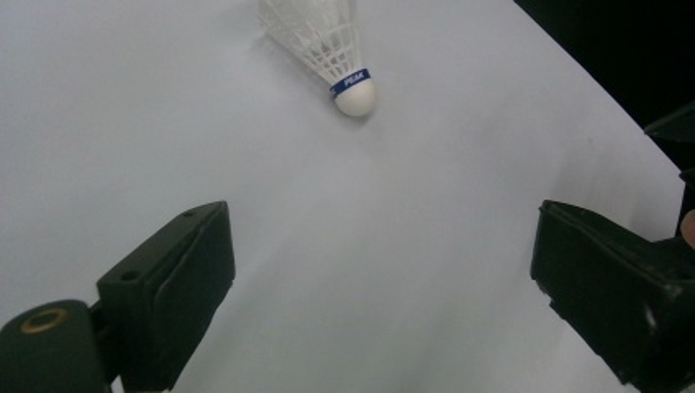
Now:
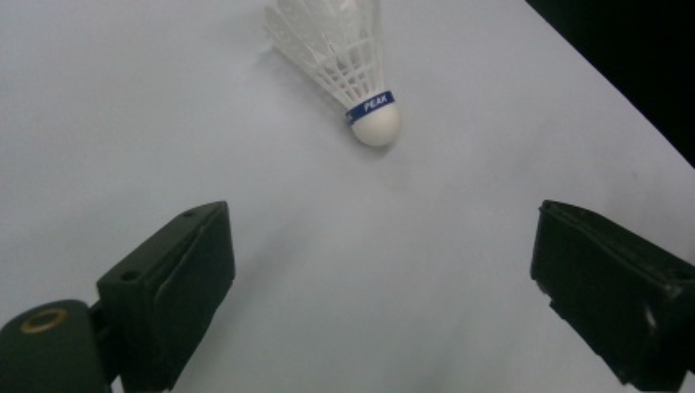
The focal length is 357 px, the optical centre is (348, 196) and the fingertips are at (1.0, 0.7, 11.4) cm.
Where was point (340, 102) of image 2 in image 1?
[324, 79]
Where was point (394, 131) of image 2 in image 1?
[371, 103]
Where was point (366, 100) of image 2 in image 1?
[346, 77]
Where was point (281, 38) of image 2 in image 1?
[272, 26]
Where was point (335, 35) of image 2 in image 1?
[318, 22]
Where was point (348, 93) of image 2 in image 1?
[331, 72]
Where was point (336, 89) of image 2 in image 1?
[321, 68]
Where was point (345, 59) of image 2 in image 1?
[327, 42]
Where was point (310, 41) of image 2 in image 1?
[297, 28]
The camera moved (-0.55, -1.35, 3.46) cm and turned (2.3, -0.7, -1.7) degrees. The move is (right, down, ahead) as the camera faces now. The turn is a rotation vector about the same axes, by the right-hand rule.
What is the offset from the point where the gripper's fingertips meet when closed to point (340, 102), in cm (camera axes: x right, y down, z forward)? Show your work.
Match in image 1: (324, 79)
Lens distortion: small
Without the rotation = (324, 79) rotated by (-2.3, 0.7, 1.7) degrees = (332, 94)
Disparity in x = 332 - 340 = -8 px, too small to triangulate
Depth ≈ 19.6 cm
Right of the camera = (x - centre x) · depth / focal length = (340 - 348) · 19.6 / 357 = -0.4 cm
Down from the camera = (y - centre y) · depth / focal length = (102 - 196) · 19.6 / 357 = -5.2 cm
From the fingertips = (right, down, depth) - fingertips = (-0.4, -5.2, 19.6) - (1.0, 0.7, 11.4) = (-1.4, -5.9, 8.2) cm
Between the fingers? no
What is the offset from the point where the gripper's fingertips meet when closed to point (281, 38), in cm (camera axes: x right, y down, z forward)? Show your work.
Match in image 1: (272, 26)
Lens distortion: small
Without the rotation = (272, 26) rotated by (-2.3, 0.7, 1.7) degrees = (283, 42)
Disparity in y = 42 - 38 = 4 px, too small to triangulate
Depth ≈ 16.8 cm
Right of the camera = (x - centre x) · depth / focal length = (281 - 348) · 16.8 / 357 = -3.2 cm
Down from the camera = (y - centre y) · depth / focal length = (38 - 196) · 16.8 / 357 = -7.4 cm
From the fingertips = (right, down, depth) - fingertips = (-3.2, -7.4, 16.8) - (1.0, 0.7, 11.4) = (-4.2, -8.1, 5.4) cm
Between the fingers? no
